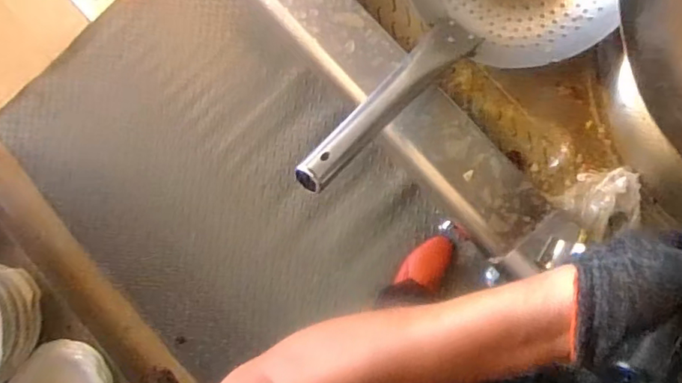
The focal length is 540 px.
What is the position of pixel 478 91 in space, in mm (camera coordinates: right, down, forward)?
(158, -112, 601)

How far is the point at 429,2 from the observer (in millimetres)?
588

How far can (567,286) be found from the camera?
1.019 ft

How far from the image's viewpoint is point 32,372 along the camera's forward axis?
1.23 m

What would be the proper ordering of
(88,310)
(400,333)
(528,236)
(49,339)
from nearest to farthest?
1. (400,333)
2. (528,236)
3. (49,339)
4. (88,310)

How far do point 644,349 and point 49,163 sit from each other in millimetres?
1593

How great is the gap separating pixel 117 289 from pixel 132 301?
0.06 m

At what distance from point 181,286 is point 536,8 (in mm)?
1175

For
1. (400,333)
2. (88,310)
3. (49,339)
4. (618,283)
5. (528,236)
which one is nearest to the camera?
(618,283)

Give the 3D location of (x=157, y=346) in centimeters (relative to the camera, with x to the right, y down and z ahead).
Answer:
(-47.0, 40.6, 144.1)

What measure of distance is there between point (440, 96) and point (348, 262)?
0.89m

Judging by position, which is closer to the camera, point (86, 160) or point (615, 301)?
point (615, 301)

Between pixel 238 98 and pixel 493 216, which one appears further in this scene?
pixel 238 98

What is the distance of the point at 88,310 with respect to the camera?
142.7 centimetres

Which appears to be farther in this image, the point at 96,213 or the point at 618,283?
the point at 96,213

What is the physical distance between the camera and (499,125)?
592mm

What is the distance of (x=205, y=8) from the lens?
1557 millimetres

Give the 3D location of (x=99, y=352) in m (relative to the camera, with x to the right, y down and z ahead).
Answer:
(-0.535, 0.365, 1.256)

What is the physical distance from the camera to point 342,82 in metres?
0.58

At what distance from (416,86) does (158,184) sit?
1.14 metres

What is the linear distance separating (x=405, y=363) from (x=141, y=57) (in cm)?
145.6

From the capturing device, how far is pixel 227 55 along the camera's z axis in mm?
1533

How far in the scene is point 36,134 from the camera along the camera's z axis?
1.57 meters
